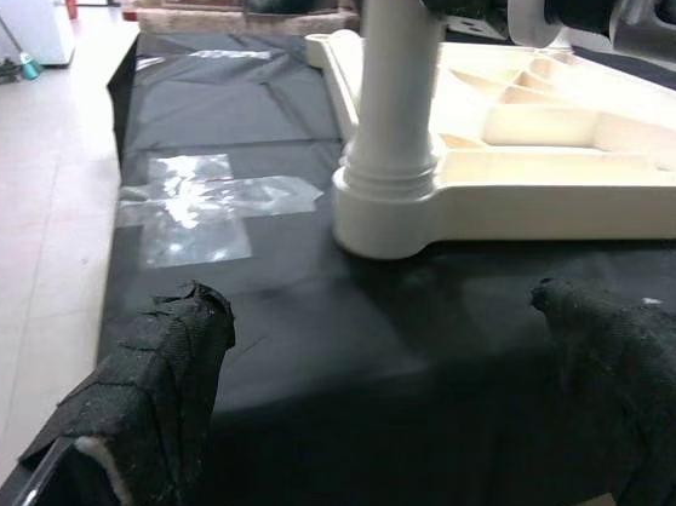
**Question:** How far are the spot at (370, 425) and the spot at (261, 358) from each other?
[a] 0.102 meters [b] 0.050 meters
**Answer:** b

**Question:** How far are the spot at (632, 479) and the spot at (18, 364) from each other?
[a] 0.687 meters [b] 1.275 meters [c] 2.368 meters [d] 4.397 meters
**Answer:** b

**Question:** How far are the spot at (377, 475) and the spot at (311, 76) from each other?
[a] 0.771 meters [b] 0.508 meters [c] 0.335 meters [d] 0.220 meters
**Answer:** b

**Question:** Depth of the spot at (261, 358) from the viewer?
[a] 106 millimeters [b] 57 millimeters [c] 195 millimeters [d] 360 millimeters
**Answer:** c

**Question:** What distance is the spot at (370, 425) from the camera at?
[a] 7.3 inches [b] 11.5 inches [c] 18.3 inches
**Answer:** a

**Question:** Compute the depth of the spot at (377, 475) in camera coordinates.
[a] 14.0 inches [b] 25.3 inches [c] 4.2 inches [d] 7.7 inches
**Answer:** d

